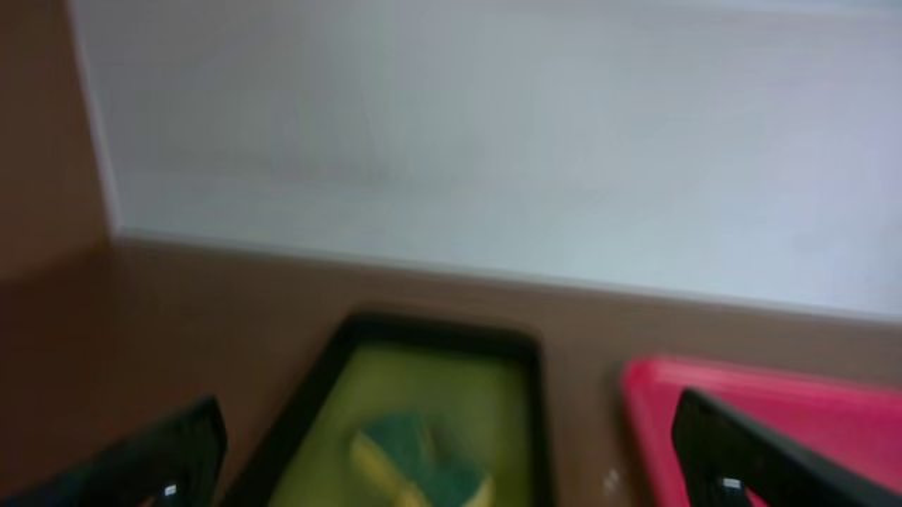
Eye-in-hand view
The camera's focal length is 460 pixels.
From the tips of the fingers, how far is it to the green sponge at (415, 469)? A rough figure will do.
~0.23 metres.
